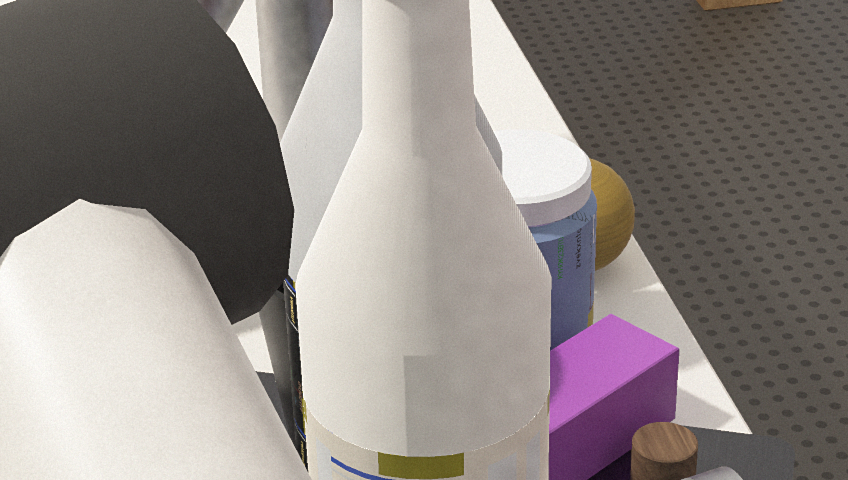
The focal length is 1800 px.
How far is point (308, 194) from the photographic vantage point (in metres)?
0.576

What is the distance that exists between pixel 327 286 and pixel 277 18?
35.2 cm

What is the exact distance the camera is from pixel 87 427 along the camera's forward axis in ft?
1.094

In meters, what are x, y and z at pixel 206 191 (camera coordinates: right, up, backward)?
(-0.047, 0.010, -0.386)

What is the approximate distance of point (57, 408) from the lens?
33.7 centimetres

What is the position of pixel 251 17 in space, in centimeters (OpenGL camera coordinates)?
(-11.0, 14.1, -114.6)

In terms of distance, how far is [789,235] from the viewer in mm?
2626

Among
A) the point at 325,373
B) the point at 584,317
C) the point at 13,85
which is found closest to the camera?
the point at 13,85

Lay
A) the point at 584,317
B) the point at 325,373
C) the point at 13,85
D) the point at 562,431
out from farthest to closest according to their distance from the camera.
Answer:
the point at 584,317 > the point at 562,431 > the point at 325,373 > the point at 13,85

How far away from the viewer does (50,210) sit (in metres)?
0.363

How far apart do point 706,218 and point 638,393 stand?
1954 millimetres

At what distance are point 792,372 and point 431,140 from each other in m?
1.917

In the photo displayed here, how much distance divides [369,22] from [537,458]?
14.8cm

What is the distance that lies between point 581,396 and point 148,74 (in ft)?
1.253

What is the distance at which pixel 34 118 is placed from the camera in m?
0.367

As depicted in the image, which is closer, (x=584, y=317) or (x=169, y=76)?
(x=169, y=76)

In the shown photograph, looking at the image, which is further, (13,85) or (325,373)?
(325,373)

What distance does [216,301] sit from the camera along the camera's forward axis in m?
0.378

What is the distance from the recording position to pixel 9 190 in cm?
36.0

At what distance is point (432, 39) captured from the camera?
47.8cm

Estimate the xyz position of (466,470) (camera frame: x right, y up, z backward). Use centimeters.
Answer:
(1.2, -6.7, -52.7)

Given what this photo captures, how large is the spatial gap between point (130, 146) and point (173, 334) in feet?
0.152

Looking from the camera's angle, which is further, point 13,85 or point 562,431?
point 562,431
